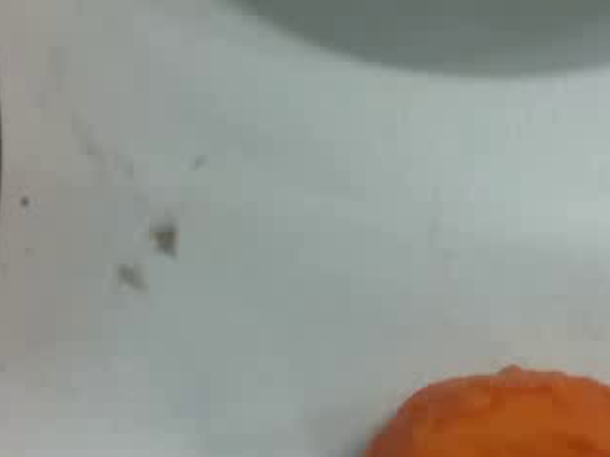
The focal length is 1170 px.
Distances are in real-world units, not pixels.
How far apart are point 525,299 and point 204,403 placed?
2.96 inches

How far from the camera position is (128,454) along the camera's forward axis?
0.843ft

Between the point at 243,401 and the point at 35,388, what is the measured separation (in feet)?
0.152

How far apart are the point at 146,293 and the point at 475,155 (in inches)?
3.17

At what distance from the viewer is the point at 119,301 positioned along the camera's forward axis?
26.3cm

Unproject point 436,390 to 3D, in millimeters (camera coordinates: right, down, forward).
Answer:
(26, 32, 232)

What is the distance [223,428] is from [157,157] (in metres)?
0.064

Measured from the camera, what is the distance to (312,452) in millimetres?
256

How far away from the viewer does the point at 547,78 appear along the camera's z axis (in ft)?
0.881

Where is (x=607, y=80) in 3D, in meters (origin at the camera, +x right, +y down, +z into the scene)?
(0.068, -0.033, 0.268)

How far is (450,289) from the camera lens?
261mm

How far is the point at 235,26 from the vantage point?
27.3 centimetres

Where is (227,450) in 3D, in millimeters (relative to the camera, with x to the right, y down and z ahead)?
(-17, 49, 256)

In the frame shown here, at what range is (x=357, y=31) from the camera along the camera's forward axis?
272 millimetres

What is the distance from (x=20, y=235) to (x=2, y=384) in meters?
0.034

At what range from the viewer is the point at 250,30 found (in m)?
0.273

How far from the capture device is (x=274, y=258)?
10.37 inches

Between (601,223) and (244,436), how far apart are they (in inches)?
3.64
